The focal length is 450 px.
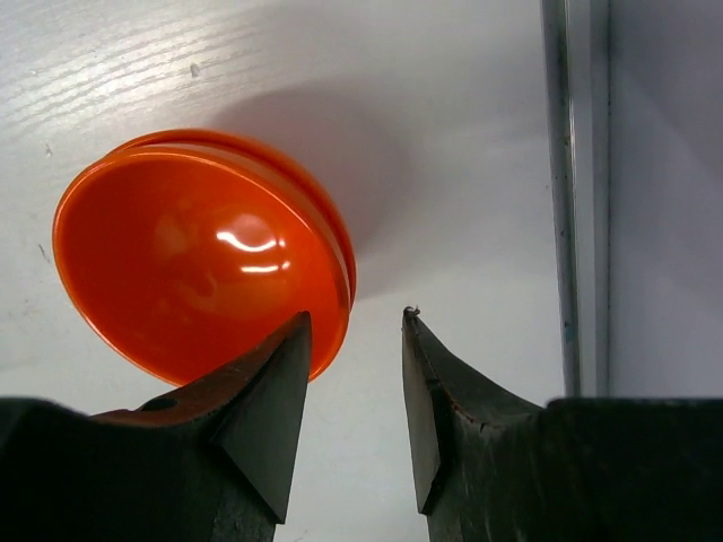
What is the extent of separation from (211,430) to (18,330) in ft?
0.926

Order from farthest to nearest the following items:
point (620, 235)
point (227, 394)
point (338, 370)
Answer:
point (338, 370) → point (620, 235) → point (227, 394)

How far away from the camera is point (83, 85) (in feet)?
0.634

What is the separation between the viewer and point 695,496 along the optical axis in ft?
0.097

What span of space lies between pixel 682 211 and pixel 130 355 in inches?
9.25

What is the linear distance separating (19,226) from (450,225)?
0.736 ft

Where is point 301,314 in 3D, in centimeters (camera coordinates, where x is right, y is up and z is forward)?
(-2.3, -1.5, 14.5)

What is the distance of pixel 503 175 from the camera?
0.207 m

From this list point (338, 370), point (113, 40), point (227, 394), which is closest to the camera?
point (227, 394)

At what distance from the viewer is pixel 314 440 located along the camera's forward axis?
310mm

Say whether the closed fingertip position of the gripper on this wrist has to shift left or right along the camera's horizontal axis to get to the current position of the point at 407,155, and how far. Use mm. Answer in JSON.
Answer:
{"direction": "right", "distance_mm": 22}

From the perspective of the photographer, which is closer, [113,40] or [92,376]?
[113,40]

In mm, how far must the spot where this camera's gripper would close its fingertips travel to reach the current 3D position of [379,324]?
106

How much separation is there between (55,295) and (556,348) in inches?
11.49

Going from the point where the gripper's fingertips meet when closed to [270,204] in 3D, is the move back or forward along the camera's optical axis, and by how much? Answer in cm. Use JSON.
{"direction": "forward", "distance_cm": 3.9}

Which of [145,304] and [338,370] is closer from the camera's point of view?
[145,304]

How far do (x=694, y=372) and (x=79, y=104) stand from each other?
0.300 metres

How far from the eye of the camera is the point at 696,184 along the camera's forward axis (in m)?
0.163

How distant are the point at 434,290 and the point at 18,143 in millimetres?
216

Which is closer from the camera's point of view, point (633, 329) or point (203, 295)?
point (203, 295)

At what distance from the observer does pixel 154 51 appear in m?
0.185

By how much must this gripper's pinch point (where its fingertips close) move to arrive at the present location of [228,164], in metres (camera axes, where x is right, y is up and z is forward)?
(-0.040, 0.052, -0.009)

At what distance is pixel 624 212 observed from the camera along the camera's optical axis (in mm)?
213

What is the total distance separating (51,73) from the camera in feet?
0.627

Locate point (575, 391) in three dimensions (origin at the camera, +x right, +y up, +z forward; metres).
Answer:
(0.131, -0.078, 0.281)

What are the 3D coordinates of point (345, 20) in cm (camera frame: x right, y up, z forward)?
(-1.0, 9.9, 17.7)

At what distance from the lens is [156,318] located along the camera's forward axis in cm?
19.6
